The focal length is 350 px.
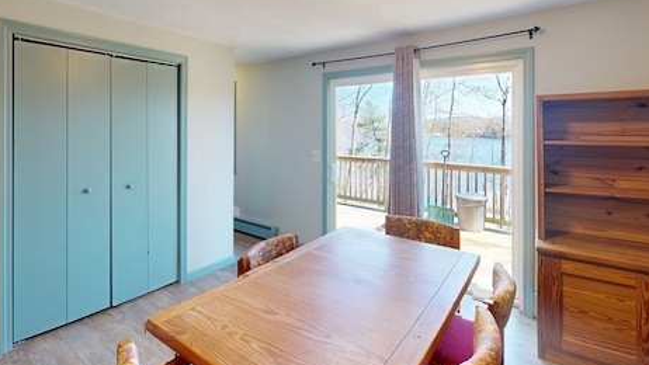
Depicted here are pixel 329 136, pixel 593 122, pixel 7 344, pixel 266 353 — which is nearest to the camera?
pixel 266 353

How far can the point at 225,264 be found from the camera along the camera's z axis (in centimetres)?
351

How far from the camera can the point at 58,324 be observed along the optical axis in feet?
7.44

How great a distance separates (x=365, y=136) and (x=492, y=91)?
132 centimetres

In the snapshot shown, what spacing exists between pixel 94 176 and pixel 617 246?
11.3ft

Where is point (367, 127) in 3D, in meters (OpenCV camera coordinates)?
(0.44, -0.61, 3.87)

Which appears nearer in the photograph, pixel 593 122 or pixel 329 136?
pixel 593 122

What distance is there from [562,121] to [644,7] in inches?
31.4

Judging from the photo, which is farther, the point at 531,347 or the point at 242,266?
the point at 531,347

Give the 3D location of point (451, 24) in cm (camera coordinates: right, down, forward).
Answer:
(100, -129, 292)

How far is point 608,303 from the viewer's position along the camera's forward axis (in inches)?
84.8

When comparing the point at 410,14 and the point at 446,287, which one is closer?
the point at 446,287

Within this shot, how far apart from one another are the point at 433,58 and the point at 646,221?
5.92ft

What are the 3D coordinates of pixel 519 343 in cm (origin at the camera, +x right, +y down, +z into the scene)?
(125, 105, 252)

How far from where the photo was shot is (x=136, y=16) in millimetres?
2434

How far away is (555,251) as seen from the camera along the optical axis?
2.25m

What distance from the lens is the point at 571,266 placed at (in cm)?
223

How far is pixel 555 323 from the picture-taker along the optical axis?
2.29 meters

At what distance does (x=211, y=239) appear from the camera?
11.1 ft

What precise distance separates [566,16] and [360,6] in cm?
141

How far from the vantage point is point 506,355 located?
237 cm

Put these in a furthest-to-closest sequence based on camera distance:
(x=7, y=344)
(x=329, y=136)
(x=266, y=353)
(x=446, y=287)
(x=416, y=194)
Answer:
(x=329, y=136) > (x=416, y=194) > (x=7, y=344) > (x=446, y=287) > (x=266, y=353)

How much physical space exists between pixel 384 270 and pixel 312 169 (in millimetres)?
2361
